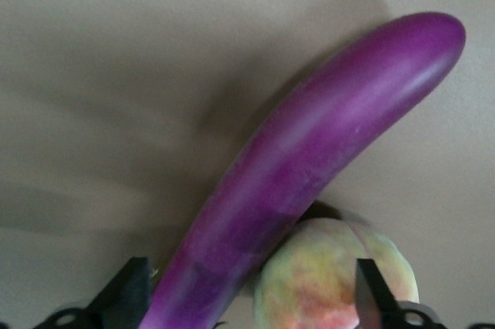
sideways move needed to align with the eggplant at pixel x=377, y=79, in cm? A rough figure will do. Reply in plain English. The lateral shift required before the jaws line up with the eggplant at pixel x=377, y=79 is 5 cm right.
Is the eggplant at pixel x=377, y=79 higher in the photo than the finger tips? Yes.
